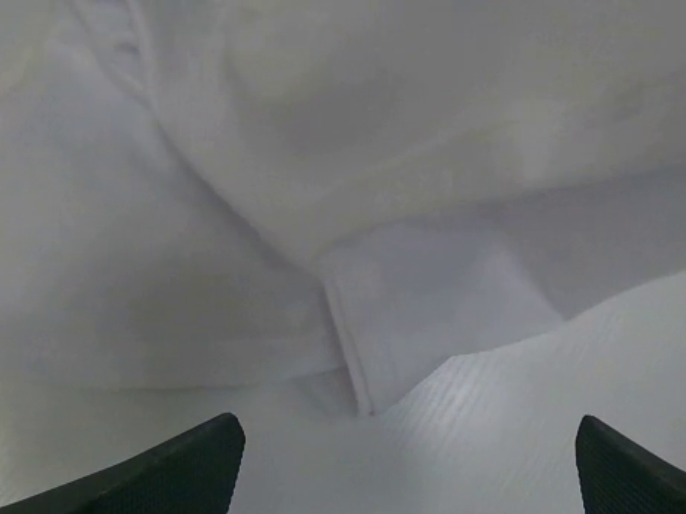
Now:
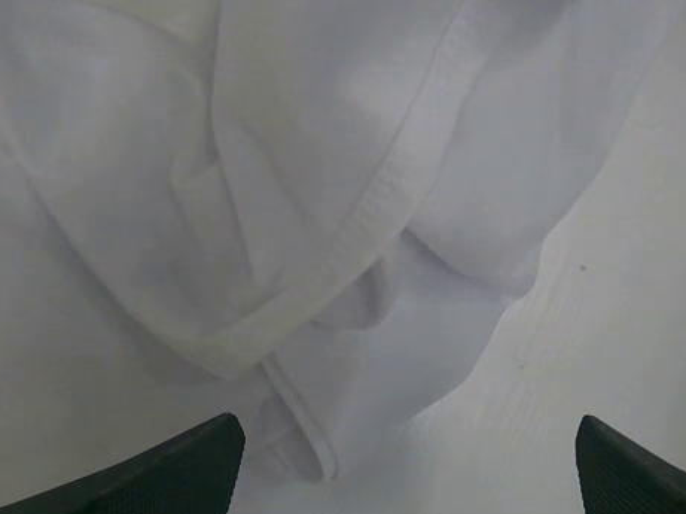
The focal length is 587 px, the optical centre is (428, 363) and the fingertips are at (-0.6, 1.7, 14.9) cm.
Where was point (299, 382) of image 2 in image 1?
[351, 322]
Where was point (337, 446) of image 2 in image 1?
[372, 389]
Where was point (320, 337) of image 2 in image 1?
[373, 273]
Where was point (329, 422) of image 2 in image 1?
[371, 363]
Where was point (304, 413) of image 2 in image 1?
[350, 349]
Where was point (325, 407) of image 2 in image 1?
[369, 349]
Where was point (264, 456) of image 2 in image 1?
[310, 385]
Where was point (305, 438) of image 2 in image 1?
[348, 374]
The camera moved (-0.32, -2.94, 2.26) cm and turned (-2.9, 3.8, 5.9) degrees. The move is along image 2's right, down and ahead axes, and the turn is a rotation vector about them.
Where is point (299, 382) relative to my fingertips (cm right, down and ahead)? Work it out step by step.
Same point in image 1: (351, 322)
Lens distortion: small
Without the rotation = (351, 322) rotated by (2.9, -3.8, -5.9) degrees = (305, 302)
Parallax in y = 302 - 382 = -80 px
Pixels from centre = 302 - 363 = -61 px
Depth = (focal length * move down - pixels from centre * move ahead) / parallax = (587 * (-2.94) - (-61) * 2.26) / (-80) = (-1725.78 - (-137.86)) / (-80) = -1587.92 / (-80) = 19.8 cm
Right of the camera = (x - centre x) * depth / focal length = (299 - 428) * 19.8 / 587 = -4.4 cm
Down from the camera = (y - centre y) * depth / focal length = (382 - 363) * 19.8 / 587 = 0.6 cm
Offset = (right, down, depth) - fingertips = (-4.4, 0.6, 19.8) - (-0.6, 1.7, 14.9) = (-3.8, -1.1, 4.9) cm
Between the fingers? no
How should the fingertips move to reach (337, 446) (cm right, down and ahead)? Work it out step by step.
Same point in image 1: (372, 389)
Lens distortion: small
Without the rotation = (372, 389) rotated by (2.9, -3.8, -5.9) degrees = (334, 367)
Parallax in y = 367 - 446 = -79 px
Pixels from centre = 367 - 363 = 4 px
Depth = (focal length * move down - pixels from centre * move ahead) / parallax = (587 * (-2.94) - 4 * 2.26) / (-79) = (-1725.78 - 9.04) / (-79) = -1734.82 / (-79) = 22.0 cm
Right of the camera = (x - centre x) * depth / focal length = (337 - 428) * 22.0 / 587 = -3.4 cm
Down from the camera = (y - centre y) * depth / focal length = (446 - 363) * 22.0 / 587 = 3.1 cm
Offset = (right, down, depth) - fingertips = (-3.4, 3.1, 22.0) - (-0.6, 1.7, 14.9) = (-2.8, 1.4, 7.1) cm
Between the fingers? no
